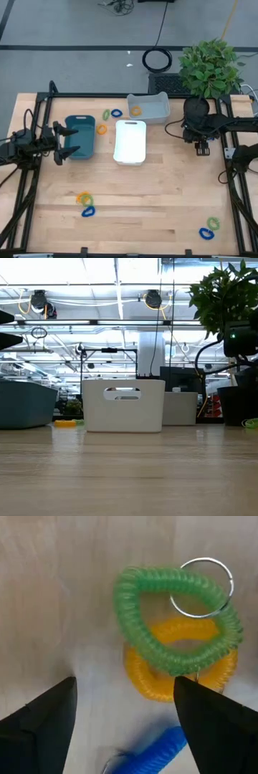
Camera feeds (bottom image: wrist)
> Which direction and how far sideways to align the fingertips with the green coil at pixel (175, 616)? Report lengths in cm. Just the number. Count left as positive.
-2.3
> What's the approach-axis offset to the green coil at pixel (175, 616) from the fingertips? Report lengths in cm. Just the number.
0.7
